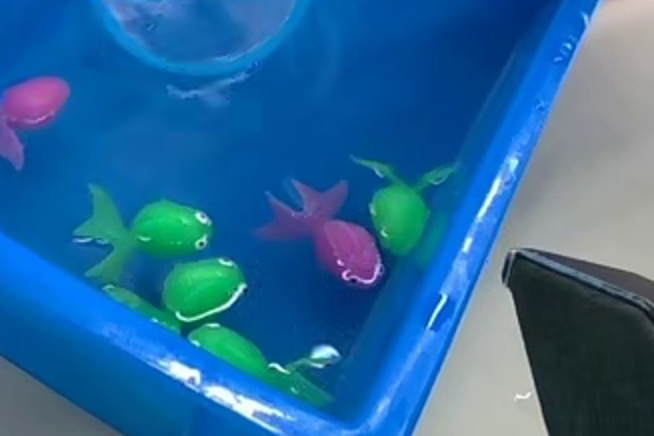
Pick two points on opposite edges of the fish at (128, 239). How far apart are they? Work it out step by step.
Real size ≈ 3.5 cm
Edges: (77, 229), (194, 253)
Size in the image = sqrt((194 - 77)^2 + (253 - 229)^2) = 119 px
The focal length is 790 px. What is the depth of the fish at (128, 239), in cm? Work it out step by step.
Distance from the camera = focal length * real size / size in the image = 790 * 3.5 / 119 = 23.2 cm
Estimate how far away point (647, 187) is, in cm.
29.5
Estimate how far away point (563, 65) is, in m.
0.207
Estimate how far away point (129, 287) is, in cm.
21.8
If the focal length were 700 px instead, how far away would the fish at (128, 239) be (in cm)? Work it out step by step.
Distance from the camera = focal length * real size / size in the image = 700 * 3.5 / 119 = 20.6 cm
